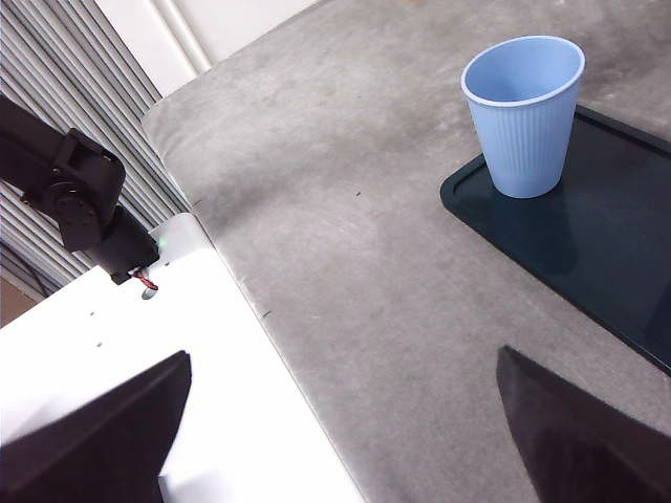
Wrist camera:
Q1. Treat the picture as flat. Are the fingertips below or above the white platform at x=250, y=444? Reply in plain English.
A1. In the picture, the fingertips are above the white platform at x=250, y=444.

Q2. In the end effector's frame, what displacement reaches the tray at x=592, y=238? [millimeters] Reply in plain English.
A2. The hand-frame displacement from the fingertips to the tray at x=592, y=238 is 189 millimeters to the right, 51 millimeters down and 236 millimeters forward.

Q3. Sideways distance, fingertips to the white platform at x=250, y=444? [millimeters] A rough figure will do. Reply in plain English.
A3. Centering the tool tip on the white platform at x=250, y=444 calls for a sideways translation of 71 millimeters to the left.

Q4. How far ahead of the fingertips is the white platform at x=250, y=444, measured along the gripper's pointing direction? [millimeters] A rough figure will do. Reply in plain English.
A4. Counting only the direction the gripper points, the white platform at x=250, y=444 is ahead of the jaw tips by 174 millimeters.

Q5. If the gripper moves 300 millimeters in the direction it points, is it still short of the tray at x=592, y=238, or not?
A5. Nope.

